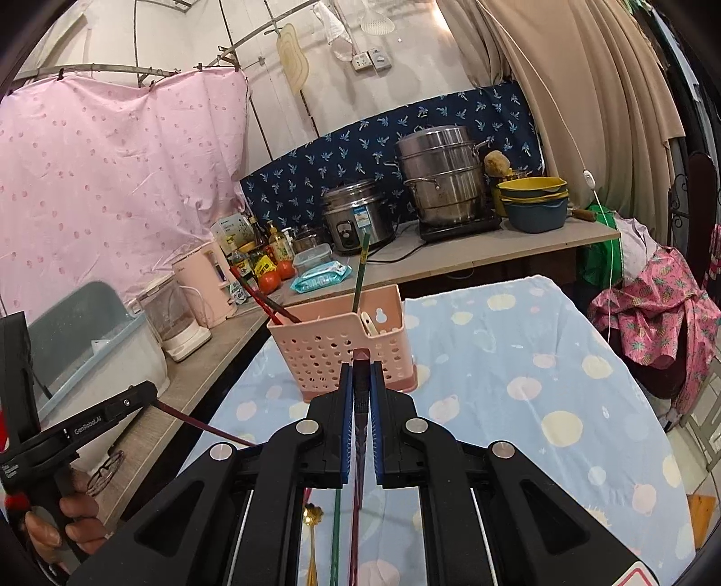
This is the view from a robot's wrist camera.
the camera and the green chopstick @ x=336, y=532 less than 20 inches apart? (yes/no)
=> Yes
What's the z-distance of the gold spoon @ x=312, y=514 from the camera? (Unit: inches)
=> 9.5 inches
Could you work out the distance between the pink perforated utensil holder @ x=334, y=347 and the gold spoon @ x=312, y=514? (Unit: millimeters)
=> 218 millimeters
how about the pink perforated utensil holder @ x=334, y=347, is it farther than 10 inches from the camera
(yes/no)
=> Yes
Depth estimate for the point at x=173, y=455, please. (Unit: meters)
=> 0.380 meters
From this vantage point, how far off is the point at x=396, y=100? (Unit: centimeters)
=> 106.6 centimeters
